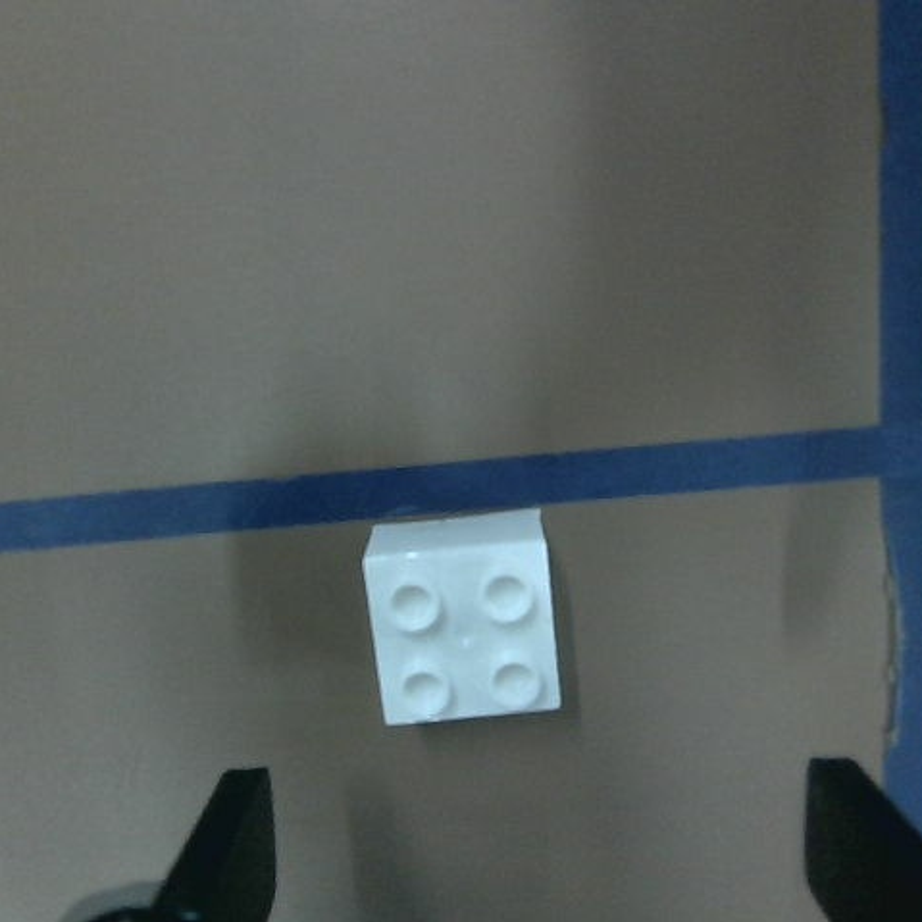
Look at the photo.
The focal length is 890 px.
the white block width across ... 3.2 cm
